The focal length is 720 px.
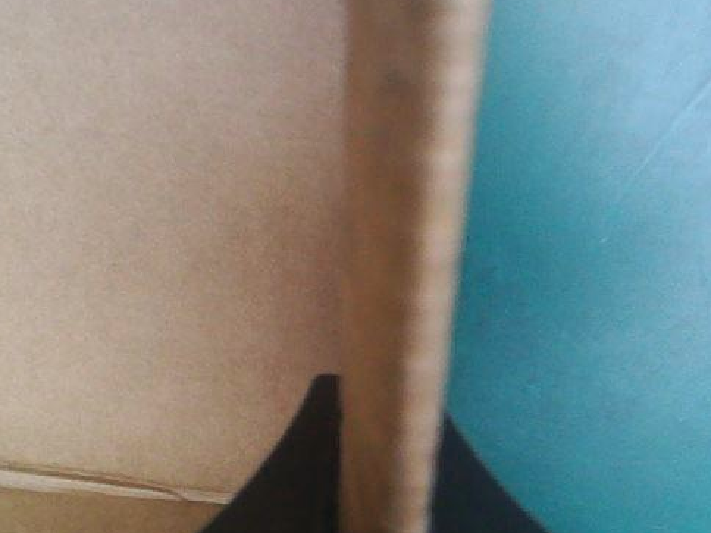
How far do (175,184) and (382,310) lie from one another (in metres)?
0.058

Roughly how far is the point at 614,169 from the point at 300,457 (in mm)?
109

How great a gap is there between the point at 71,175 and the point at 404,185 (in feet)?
0.268

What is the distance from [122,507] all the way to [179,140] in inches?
3.96

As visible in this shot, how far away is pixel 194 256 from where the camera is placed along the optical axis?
7.02 inches

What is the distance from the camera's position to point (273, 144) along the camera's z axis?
0.165m

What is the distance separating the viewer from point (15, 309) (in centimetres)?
19.2

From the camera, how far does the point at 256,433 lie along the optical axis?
187 mm

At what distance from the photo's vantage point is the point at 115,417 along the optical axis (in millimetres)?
194

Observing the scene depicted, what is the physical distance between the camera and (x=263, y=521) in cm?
7.8

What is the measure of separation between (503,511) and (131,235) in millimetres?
126

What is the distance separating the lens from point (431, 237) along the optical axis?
16.6 centimetres

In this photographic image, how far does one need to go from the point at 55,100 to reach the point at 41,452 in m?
0.095

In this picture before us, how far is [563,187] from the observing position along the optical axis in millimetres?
169

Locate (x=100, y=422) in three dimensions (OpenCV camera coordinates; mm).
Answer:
(-67, 41, 195)

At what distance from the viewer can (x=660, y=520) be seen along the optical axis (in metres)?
0.191

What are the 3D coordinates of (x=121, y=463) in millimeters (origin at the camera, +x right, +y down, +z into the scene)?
(-62, 52, 197)

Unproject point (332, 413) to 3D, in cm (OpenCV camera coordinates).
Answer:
(-0.3, 2.1, 10.4)
